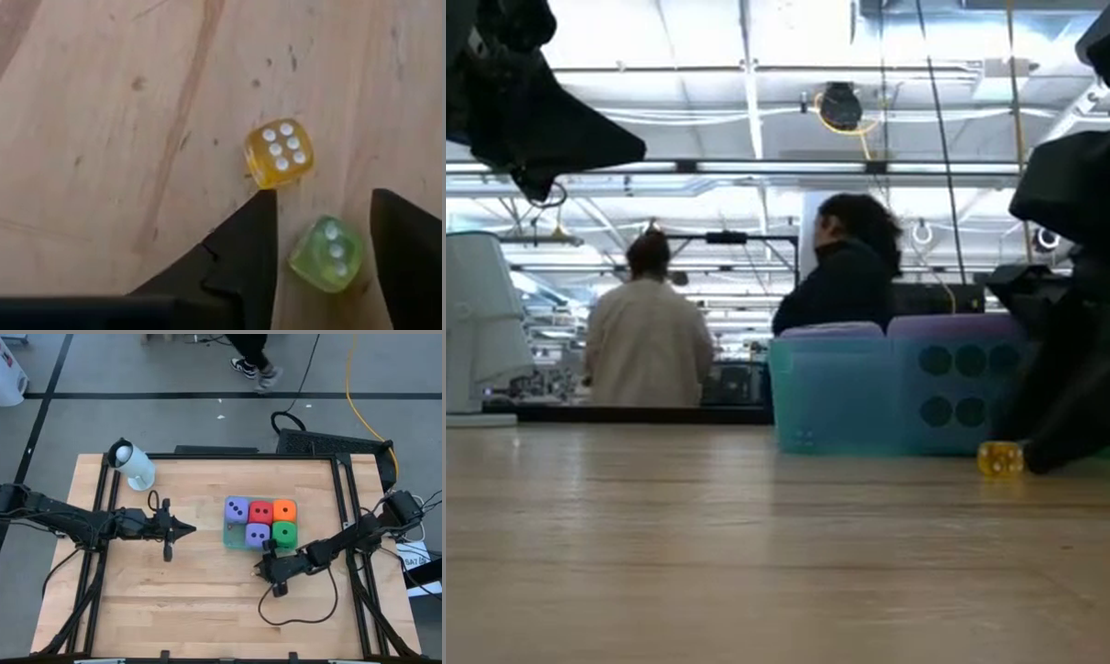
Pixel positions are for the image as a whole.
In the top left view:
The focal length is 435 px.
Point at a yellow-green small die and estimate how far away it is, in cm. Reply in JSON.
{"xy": [325, 251], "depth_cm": 9.9}
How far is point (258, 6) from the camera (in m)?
0.13
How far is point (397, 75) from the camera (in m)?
0.13
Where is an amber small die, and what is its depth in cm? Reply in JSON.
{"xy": [280, 150], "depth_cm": 10.4}
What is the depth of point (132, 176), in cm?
10.4
